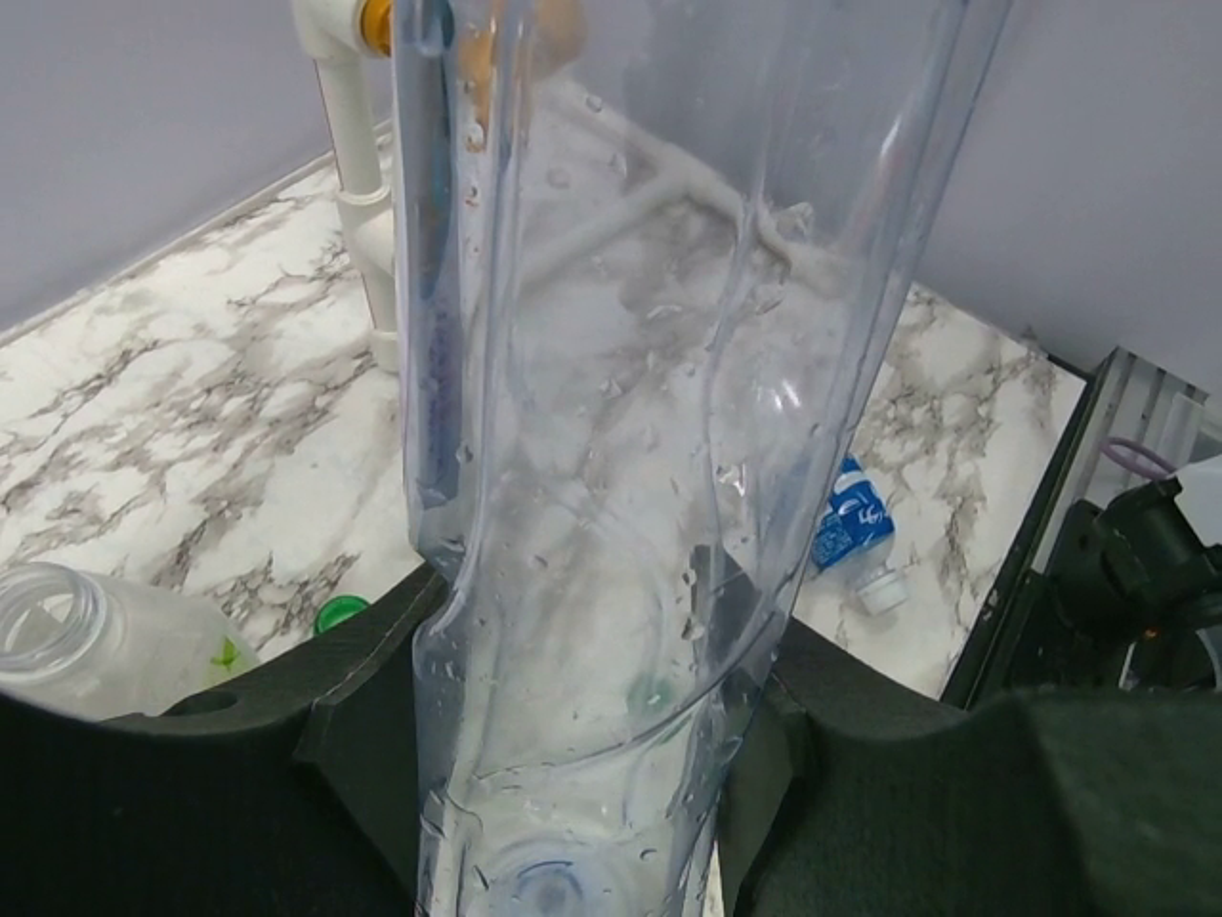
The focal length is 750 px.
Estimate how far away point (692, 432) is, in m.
0.081
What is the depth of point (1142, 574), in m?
0.465
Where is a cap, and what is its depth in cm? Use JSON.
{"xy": [881, 593], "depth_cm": 52.6}
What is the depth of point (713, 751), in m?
0.099
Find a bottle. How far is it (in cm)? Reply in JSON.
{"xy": [96, 648], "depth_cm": 26.0}
